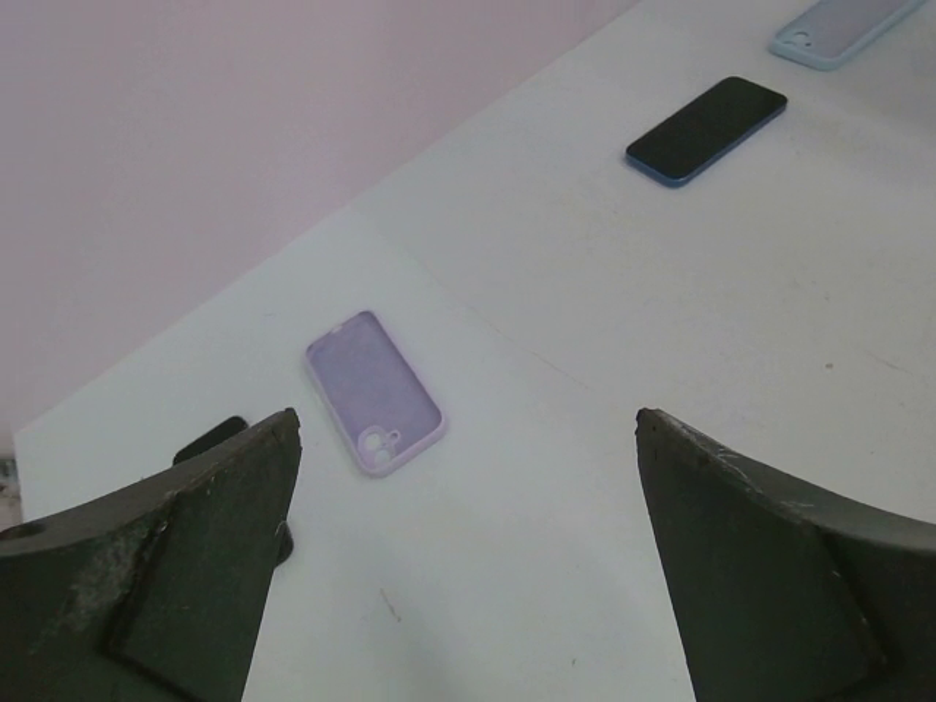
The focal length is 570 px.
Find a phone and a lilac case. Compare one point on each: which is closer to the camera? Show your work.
Phone: pixel (683, 145), depth ≈ 52.6 cm
Lilac case: pixel (385, 413), depth ≈ 45.5 cm
Compare the depths: 45.5 < 52.6
Answer: lilac case
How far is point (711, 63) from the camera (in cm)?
59.0
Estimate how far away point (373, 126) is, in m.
0.583
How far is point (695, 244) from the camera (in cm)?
47.1
